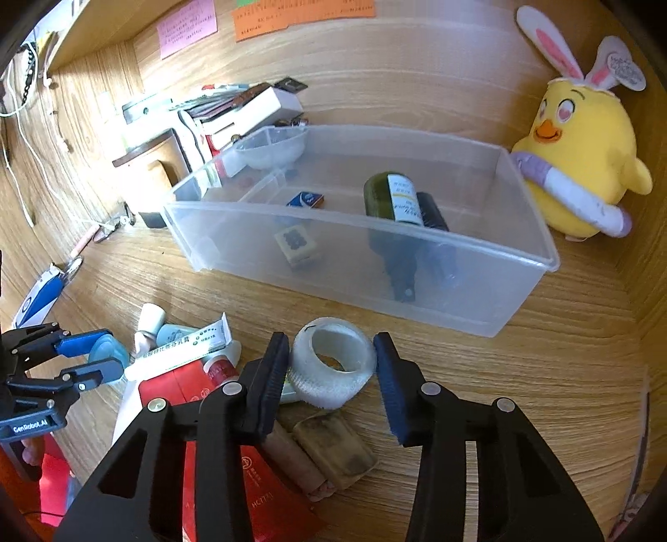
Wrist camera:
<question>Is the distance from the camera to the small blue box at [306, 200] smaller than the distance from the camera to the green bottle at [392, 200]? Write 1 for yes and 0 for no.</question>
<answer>0</answer>
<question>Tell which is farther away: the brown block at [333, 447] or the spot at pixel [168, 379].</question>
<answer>the spot at pixel [168, 379]</answer>
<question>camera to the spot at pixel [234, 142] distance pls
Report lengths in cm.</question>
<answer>29.9cm</answer>
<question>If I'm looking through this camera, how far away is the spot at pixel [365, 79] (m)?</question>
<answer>0.264m</answer>
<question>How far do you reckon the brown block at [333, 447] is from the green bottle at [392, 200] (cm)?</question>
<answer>15.2cm</answer>
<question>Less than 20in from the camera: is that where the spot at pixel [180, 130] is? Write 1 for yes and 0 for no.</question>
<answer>1</answer>
